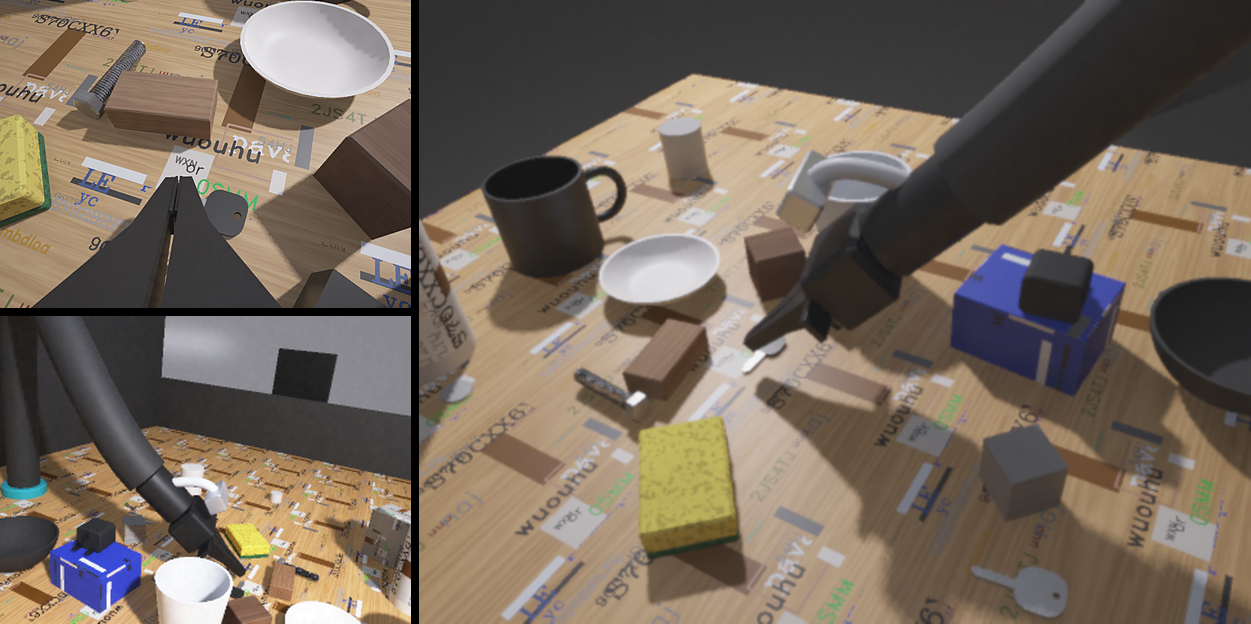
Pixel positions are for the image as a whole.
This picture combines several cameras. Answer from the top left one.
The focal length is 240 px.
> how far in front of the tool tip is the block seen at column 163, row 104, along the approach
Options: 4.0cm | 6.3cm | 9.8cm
4.0cm
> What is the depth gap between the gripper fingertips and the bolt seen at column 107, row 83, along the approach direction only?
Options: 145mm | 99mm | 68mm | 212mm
68mm
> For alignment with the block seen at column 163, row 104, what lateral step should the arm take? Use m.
Left: 0.011m.
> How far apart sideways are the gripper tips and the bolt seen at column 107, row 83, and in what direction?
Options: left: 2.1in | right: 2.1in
left: 2.1in
